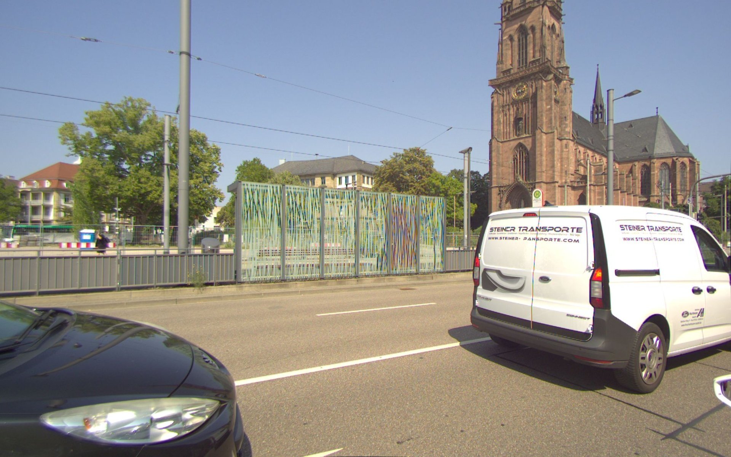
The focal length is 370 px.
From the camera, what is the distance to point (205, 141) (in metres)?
65.2

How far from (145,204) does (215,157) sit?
41.2 feet

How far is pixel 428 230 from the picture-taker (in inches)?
521

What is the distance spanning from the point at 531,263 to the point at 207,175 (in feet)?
208

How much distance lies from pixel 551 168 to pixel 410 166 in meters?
26.1

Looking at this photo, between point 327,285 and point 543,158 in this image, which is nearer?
point 327,285

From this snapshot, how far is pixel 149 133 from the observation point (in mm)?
51265

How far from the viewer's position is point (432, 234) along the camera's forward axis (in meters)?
13.6

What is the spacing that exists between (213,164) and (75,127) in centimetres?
1820

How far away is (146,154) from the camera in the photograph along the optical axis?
56.7 metres

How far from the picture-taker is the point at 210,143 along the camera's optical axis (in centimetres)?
6427

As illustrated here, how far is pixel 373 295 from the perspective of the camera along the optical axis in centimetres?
941

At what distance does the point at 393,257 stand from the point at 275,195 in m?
4.44

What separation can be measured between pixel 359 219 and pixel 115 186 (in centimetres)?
5082

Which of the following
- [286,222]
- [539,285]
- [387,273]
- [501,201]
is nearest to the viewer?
[539,285]

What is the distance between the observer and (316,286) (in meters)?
10.6

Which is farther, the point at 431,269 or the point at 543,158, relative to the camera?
the point at 543,158

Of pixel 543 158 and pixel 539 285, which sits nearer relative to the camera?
pixel 539 285

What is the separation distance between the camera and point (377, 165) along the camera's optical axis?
251 ft

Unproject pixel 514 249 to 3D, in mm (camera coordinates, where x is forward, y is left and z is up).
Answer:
(4149, -1624, -197)

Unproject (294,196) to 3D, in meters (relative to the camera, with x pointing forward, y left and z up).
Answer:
(10.73, 2.11, 0.95)

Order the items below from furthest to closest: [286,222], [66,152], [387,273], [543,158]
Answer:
[543,158], [66,152], [387,273], [286,222]

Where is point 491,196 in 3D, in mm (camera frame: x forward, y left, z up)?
(76271, -25077, 6846)
